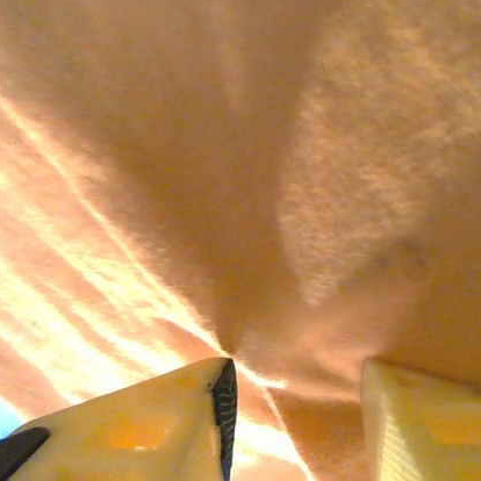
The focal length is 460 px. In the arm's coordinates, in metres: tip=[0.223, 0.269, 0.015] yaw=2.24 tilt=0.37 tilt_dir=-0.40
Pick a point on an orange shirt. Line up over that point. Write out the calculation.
Orange shirt: at (388, 98)
Going straight down, the gripper lands at: (307, 355)
Error right in the picture ≈ 0.011 m
Error up in the picture ≈ 0.059 m
Picture right, in the arm's axes = (cos(yaw), sin(yaw)) = (cos(2.24), sin(2.24)) = (-0.620, 0.784)
Picture up, in the arm's axes = (-sin(yaw), cos(yaw)) = (-0.784, -0.620)
Move = error right × picture right + error up × picture up = 0.011 × (-0.620, 0.784) + 0.059 × (-0.784, -0.620) = (-0.053, -0.028) m
Goal = tip + move = (0.223, 0.269) + (-0.053, -0.028) = (0.170, 0.241) m
Distance to move = √((-0.053)² + (-0.028)²) = 0.060 m
Lined up before the move (within 0.02 m)? 0.060 ≥ 0.02, so no
